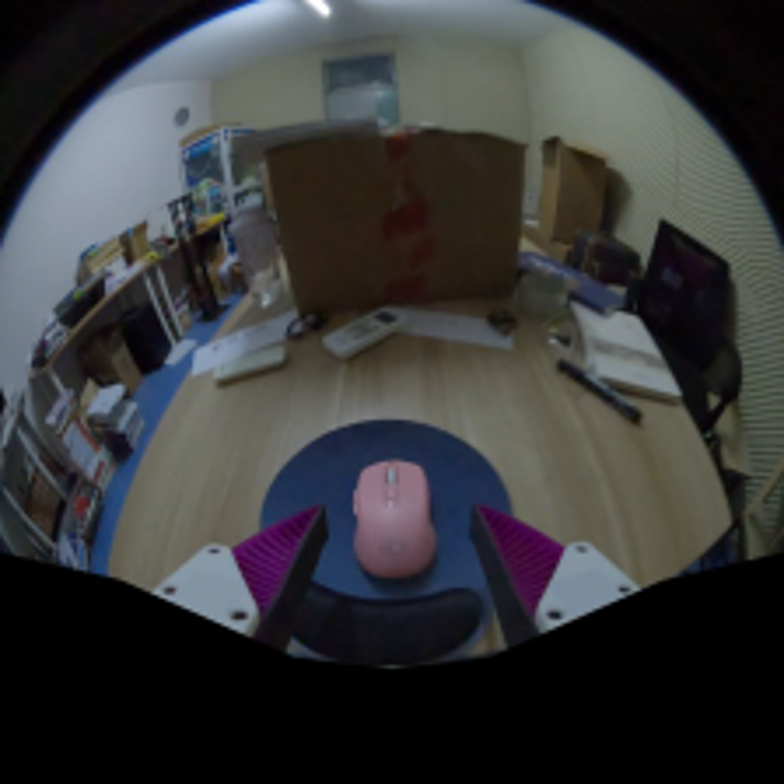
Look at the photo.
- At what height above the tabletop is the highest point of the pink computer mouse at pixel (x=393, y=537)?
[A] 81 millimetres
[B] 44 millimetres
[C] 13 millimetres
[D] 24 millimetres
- [B]
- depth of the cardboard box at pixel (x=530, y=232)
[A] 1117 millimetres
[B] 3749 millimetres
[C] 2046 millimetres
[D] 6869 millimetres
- [C]
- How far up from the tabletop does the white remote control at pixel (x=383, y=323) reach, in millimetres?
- 19 millimetres.
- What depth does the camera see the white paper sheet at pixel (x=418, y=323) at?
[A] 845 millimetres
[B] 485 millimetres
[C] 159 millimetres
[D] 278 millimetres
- [B]
